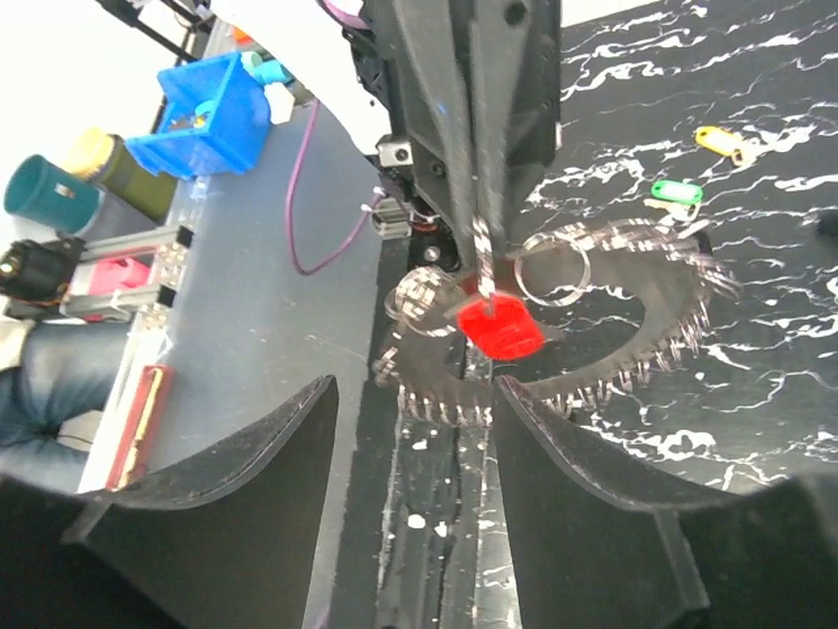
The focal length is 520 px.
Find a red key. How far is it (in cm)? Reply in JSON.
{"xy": [504, 330], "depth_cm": 16.5}
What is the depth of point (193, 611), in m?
0.06
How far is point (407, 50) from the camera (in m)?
0.17
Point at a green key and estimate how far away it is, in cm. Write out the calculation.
Position in the image: (671, 190)
Edges: (653, 186), (701, 197)
Size in pixels = sqrt((701 - 653)^2 + (197 - 186)^2) = 49 px
Real size: about 4.8 cm
Distance from the camera = focal length * real size / size in pixels = 520 * 4.8 / 49 = 50.9 cm
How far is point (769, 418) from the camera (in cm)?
42.2
